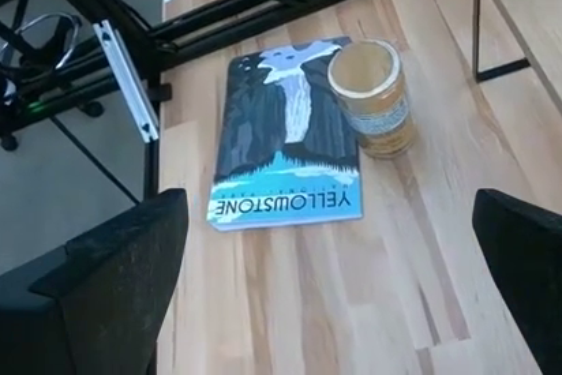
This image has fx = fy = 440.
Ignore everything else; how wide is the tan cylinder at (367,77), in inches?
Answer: roughly 2 in
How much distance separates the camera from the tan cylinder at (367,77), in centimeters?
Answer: roughly 35 cm
